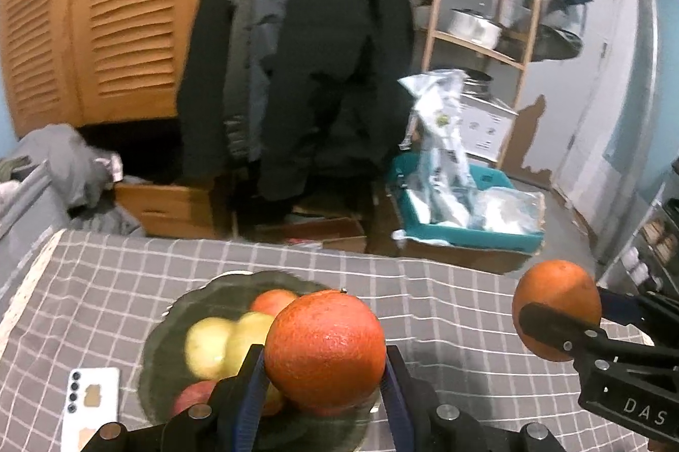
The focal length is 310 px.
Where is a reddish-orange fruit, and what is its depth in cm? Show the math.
Position in the image: (325, 347)
Endpoints: (284, 309), (370, 395)
Span in the image = √((370 − 284)² + (395 − 309)²) = 122 px
Physical span ≈ 4.2 cm
Depth = focal length × physical span ÷ span in the image = 310 × 4.2 ÷ 122 = 10.7 cm
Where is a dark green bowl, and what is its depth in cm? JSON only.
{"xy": [297, 445], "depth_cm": 26.6}
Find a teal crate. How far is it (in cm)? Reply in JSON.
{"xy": [486, 177], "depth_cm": 76.2}
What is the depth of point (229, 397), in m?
0.081
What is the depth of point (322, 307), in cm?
10.4
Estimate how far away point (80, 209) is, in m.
0.624
